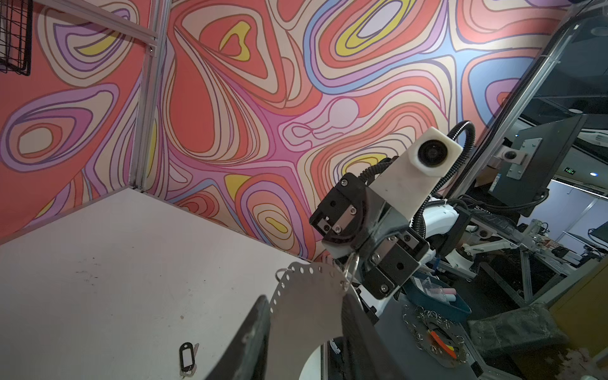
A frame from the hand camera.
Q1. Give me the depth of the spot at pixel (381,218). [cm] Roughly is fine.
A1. approximately 16 centimetres

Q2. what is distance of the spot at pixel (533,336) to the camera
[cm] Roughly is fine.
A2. approximately 169 centimetres

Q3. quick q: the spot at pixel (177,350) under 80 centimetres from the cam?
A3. yes

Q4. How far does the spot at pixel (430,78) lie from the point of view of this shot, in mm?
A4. approximately 606 millimetres

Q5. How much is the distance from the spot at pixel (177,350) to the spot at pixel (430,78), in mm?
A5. approximately 857 millimetres

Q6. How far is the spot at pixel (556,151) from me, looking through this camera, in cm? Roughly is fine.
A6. approximately 49 centimetres

